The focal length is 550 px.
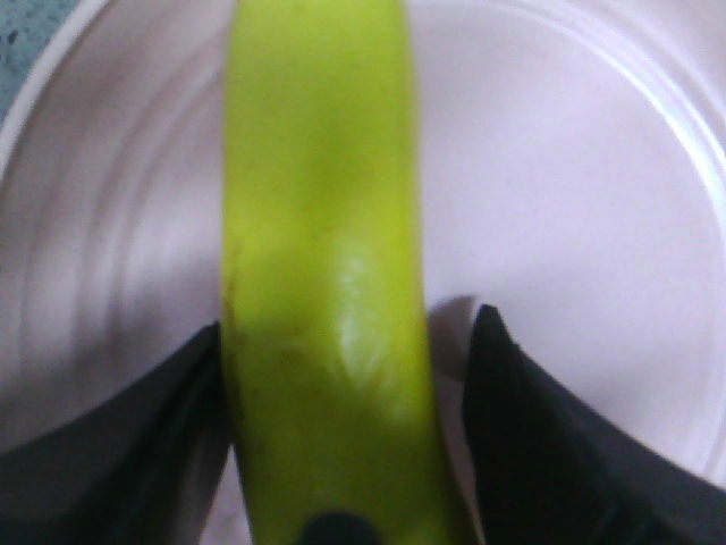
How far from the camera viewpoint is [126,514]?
2.86 inches

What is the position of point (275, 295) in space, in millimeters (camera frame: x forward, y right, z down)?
(99, -16, 9)

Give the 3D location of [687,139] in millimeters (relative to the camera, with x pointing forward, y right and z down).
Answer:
(137, 79, -26)

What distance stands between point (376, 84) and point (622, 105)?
6.6 cm

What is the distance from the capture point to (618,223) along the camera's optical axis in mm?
137

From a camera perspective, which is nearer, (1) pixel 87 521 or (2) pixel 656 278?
(1) pixel 87 521

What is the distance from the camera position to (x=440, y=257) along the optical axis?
0.432 feet

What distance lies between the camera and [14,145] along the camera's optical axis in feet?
0.322

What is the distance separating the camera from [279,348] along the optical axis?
0.321ft

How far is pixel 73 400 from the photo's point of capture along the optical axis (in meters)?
0.114

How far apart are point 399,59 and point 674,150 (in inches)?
2.89

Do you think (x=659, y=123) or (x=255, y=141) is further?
(x=659, y=123)

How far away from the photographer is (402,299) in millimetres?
102

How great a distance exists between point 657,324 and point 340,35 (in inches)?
3.99

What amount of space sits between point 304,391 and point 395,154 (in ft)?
0.155

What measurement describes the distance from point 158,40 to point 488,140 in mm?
76

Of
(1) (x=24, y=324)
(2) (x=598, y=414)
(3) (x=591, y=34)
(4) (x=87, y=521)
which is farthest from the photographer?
(3) (x=591, y=34)

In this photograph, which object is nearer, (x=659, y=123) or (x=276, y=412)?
(x=276, y=412)

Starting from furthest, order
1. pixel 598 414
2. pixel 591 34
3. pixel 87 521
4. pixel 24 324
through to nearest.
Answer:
pixel 591 34
pixel 24 324
pixel 598 414
pixel 87 521

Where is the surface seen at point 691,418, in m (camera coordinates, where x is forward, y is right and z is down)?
(0.138, 0.080, 0.042)

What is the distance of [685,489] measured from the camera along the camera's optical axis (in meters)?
0.068

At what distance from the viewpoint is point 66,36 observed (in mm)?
99
